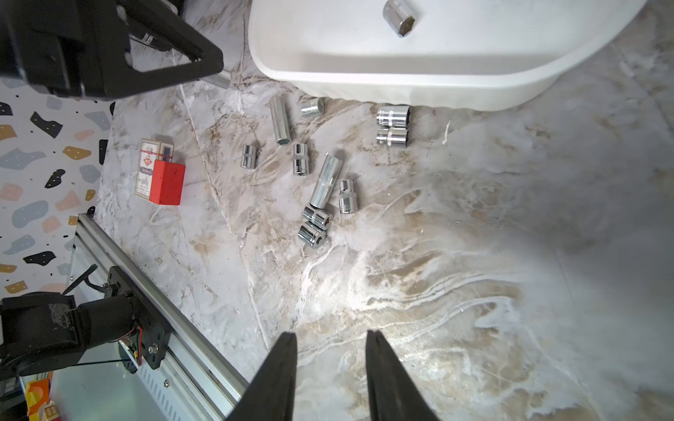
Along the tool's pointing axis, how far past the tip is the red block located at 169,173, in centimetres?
Approximately 26.5 cm.

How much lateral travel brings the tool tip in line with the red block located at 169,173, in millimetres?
Estimate: 239 mm to the left.

